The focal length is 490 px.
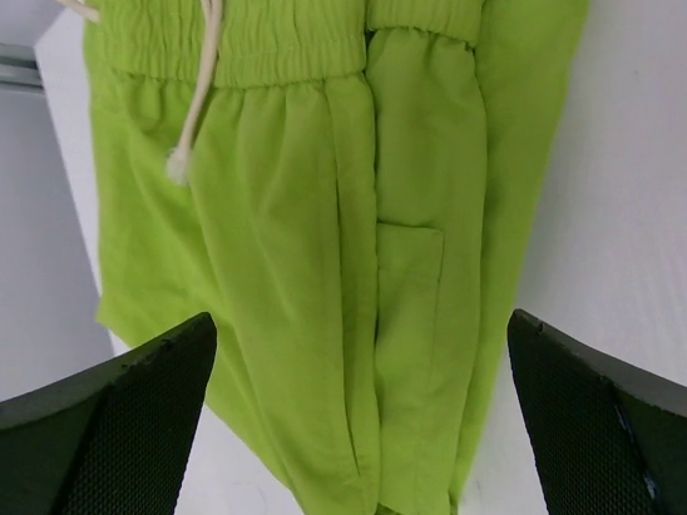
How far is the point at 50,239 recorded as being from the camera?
457mm

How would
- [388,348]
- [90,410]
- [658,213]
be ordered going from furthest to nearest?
[388,348], [658,213], [90,410]

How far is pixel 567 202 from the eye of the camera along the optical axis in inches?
7.47

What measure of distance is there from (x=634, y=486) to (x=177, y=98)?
26.6 cm

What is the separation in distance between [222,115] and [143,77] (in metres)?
0.06

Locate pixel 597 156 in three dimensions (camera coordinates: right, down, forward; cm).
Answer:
(9.7, -3.9, 18.1)

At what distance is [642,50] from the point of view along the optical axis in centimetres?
16.7

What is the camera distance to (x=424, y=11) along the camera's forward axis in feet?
0.59

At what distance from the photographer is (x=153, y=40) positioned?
25.6 cm

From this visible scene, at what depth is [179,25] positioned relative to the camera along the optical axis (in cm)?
25.3

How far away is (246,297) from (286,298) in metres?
0.03

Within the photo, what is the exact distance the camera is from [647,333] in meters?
0.18

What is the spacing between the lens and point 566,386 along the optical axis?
10.3 cm

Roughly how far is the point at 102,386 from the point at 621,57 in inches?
7.56

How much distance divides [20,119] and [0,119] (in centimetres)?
1.6

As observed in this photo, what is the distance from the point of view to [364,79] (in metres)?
0.20

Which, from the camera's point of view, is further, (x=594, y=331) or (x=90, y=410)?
(x=594, y=331)

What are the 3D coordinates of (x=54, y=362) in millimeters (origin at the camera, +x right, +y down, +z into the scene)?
(-256, 93, 439)

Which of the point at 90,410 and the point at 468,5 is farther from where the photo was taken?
the point at 468,5

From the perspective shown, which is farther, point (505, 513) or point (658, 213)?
point (505, 513)

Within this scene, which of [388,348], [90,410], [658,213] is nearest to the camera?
[90,410]

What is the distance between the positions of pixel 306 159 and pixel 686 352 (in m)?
0.16

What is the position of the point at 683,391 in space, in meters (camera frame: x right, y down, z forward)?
(0.060, 0.024, 0.082)
